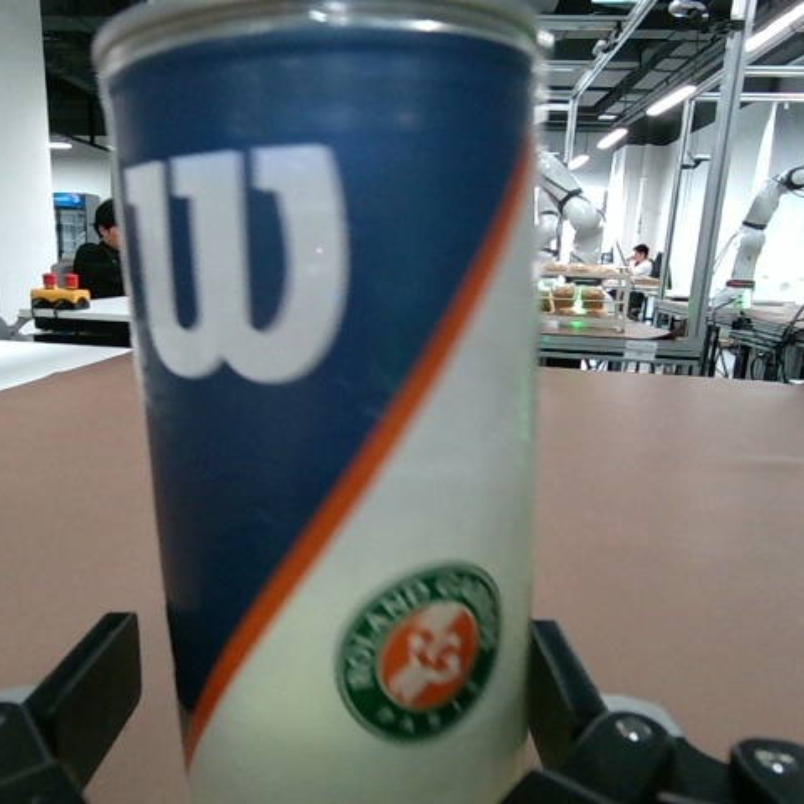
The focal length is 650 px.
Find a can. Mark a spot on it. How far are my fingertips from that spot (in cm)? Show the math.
Where the fingertips would meet: pixel (331, 654), depth: about 16.4 cm
Can: pixel (334, 421), depth: about 9.3 cm
Ahead = object depth - fingertip depth = 9.3 - 16.4 = -7.1 cm
Right of the fingertips: about 0.5 cm
Down from the fingertips: about -6.1 cm
Total distance = sqrt(ahead^2 + right^2 + down^2) = sqrt((-7.1)^2 + 0.5^2 + (-6.1)^2) = 9.4 cm
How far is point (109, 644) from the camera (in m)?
0.134
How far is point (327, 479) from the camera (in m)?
0.095
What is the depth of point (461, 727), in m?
0.111
